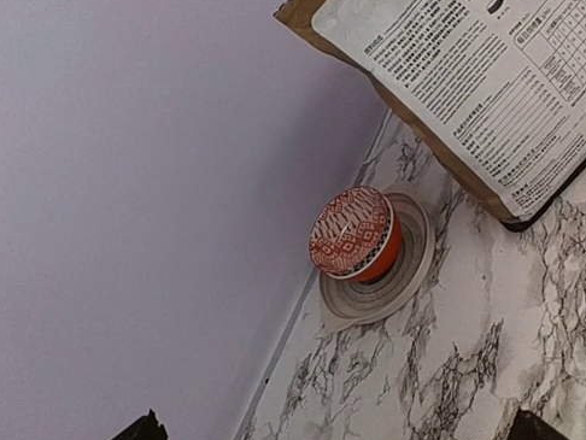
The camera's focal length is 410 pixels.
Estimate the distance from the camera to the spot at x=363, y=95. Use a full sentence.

Along the camera's viewing axis, the spot at x=363, y=95 is 27.8 in out.

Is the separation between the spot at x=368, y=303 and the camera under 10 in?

no

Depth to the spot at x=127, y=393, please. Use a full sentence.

The spot at x=127, y=393 is at a depth of 20.4 in.

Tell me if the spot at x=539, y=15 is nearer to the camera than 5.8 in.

no

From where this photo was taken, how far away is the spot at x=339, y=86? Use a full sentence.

Measured from the camera, the spot at x=339, y=86 is 26.7 in away.

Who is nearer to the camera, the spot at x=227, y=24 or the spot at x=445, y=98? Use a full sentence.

Comparing how far the spot at x=227, y=24 and the spot at x=445, y=98 are from the camera, the nearer is the spot at x=445, y=98.

